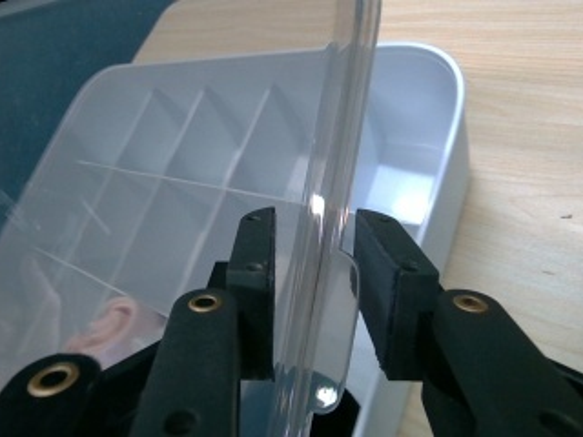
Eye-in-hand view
Question: Distance, point (414,354) to the box at pixel (434,117)? Tell me briefly.
Answer: Taking depth into account, point (414,354) and the box at pixel (434,117) are 16 centimeters apart.

Question: Not the pixel distance, the real one: how far is point (317,286) from point (556,155)? Tell me briefly.
Answer: The distance separating point (317,286) and point (556,155) is roughly 18 centimeters.

Question: Please tell me the depth of the box at pixel (434,117) as seen from the camera. Tell me briefly.
Answer: The box at pixel (434,117) sits 21 centimeters from the camera.

